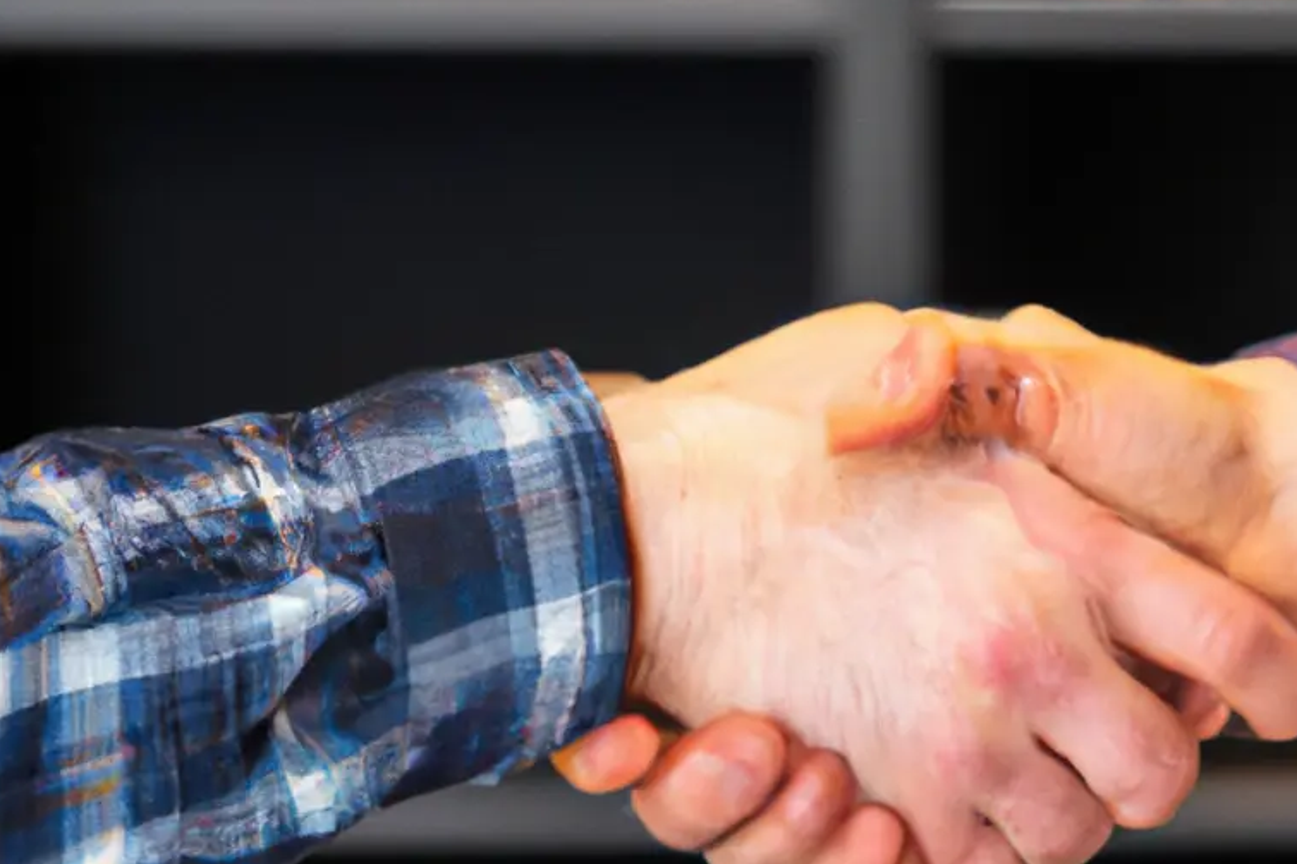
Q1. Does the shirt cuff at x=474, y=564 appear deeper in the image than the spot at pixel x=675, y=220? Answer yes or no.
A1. no

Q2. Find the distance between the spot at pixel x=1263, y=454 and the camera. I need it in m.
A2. Looks like 1.019 m.

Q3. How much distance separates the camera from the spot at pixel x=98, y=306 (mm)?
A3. It's about 1311 mm away.

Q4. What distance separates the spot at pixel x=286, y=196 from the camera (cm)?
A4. Around 130.8 cm.

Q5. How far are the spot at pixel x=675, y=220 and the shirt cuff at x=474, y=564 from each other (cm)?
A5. They're about 40.5 cm apart.

